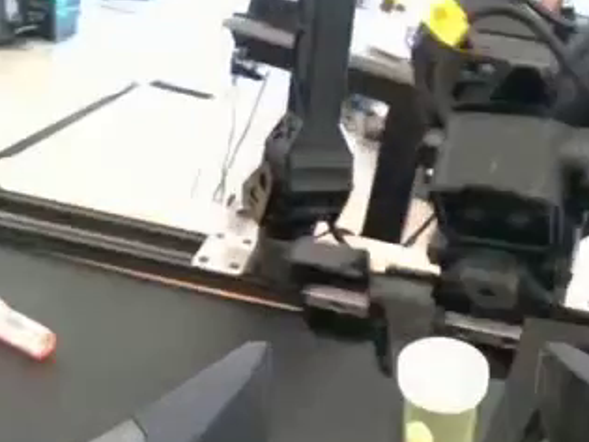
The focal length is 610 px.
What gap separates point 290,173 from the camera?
0.553 m

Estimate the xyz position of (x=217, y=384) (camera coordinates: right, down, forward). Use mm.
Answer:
(-11, 23, 85)

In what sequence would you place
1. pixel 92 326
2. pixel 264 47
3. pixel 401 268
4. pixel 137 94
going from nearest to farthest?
pixel 401 268, pixel 92 326, pixel 264 47, pixel 137 94

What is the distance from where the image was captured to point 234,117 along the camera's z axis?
11.555ft

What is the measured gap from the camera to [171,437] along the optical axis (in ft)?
0.227

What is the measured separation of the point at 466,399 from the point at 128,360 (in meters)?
0.379

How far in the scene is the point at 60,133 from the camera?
297.3 centimetres

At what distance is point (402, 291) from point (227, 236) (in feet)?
1.377

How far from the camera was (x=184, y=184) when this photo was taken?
2.695 meters

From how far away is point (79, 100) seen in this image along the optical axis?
3450 millimetres

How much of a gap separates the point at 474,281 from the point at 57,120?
3162mm

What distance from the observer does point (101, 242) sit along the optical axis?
0.620 m

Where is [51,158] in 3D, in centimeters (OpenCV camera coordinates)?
(-104.0, -26.2, 273.0)

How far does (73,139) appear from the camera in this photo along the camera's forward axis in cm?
295.1

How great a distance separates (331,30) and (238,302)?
0.262 m

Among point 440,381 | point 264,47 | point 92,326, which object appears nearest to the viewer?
point 440,381

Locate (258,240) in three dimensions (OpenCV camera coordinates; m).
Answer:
(-0.036, 0.022, 0.638)

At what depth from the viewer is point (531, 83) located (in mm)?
277

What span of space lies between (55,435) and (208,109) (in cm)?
331.0

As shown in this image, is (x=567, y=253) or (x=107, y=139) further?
(x=107, y=139)

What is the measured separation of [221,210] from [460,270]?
0.514 m

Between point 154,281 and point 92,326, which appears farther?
point 154,281

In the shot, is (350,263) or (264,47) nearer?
(350,263)
